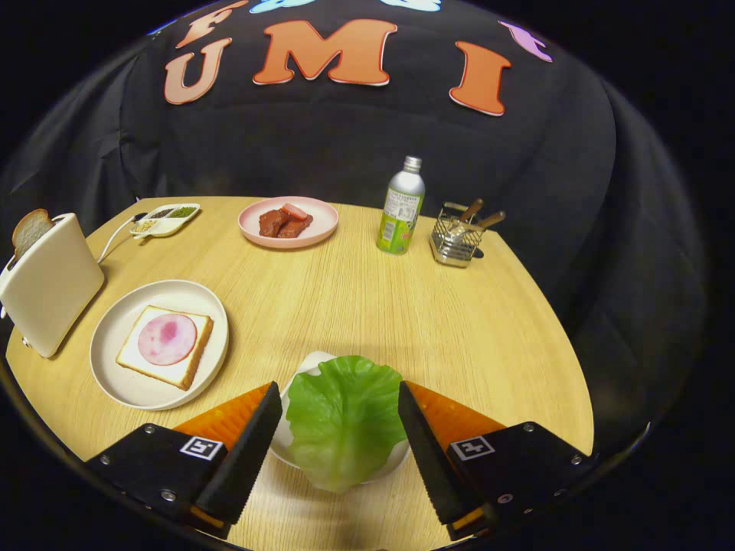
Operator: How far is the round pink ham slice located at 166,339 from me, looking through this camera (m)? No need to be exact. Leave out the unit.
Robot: 0.20
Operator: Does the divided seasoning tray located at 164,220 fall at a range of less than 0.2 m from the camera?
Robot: no
